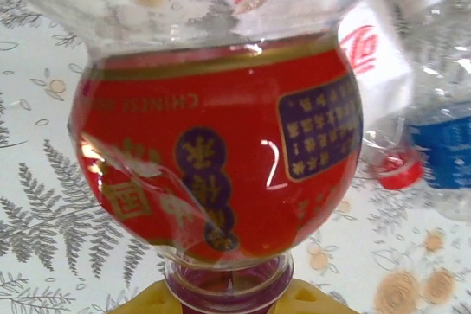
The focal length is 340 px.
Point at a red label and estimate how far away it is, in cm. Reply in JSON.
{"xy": [221, 165], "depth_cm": 5.9}
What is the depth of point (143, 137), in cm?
6.1
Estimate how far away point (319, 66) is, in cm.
6.3
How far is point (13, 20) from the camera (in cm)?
17.8
